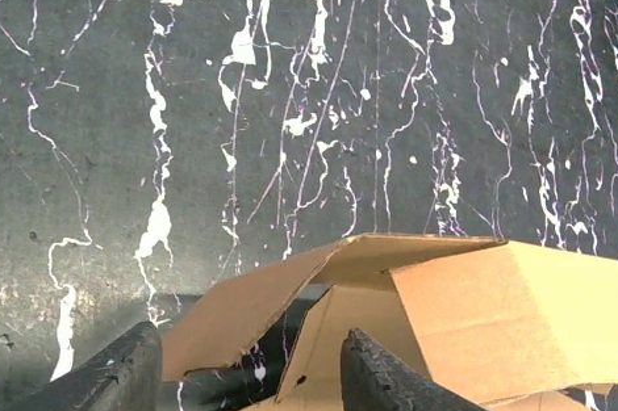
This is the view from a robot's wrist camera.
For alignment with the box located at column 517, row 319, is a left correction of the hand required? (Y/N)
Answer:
N
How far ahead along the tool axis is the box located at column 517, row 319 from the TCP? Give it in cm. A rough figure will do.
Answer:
Around 1 centimetre to go.
